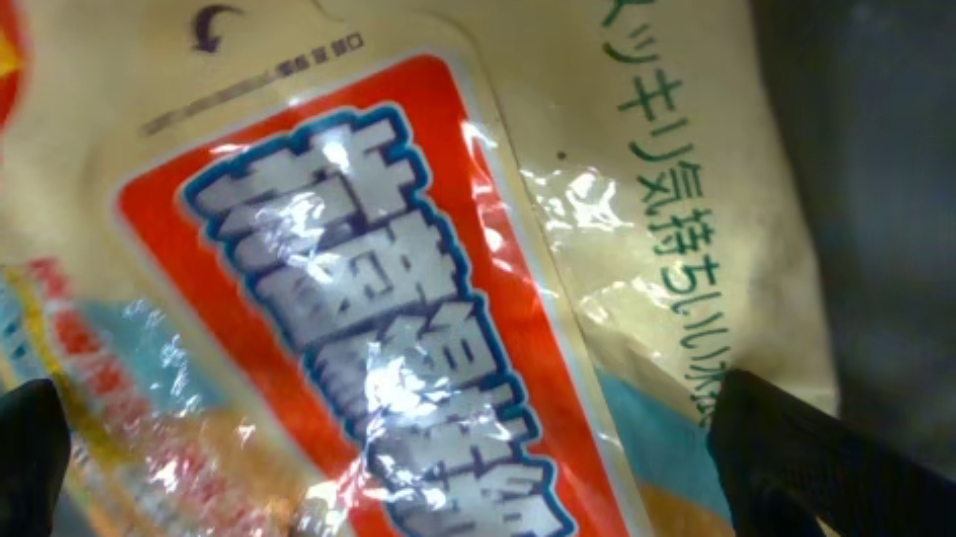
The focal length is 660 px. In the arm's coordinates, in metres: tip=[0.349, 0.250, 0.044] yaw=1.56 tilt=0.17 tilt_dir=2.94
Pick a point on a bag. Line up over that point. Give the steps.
Bag: at (282, 88)
Where the gripper would land: (388, 412)
Offset right in the image ~ -0.014 m
Offset up in the image ~ 0.047 m
Image right, in the arm's axes = (cos(yaw), sin(yaw)) = (cos(1.56), sin(1.56)) = (0.011, 1.000)
Image up, in the arm's axes = (-sin(yaw), cos(yaw)) = (-1.000, 0.011)
Move = offset right * image right + offset up * image up = -0.014 * (0.011, 1.000) + 0.047 * (-1.000, 0.011) = (-0.047, -0.013) m
Goal = tip + move = (0.349, 0.250) + (-0.047, -0.013) = (0.302, 0.237) m
Length of the move = sqrt((-0.047)**2 + (-0.013)**2) = 0.049 m
Already lined up (within 0.02 m)? 0.049 >= 0.02, so no
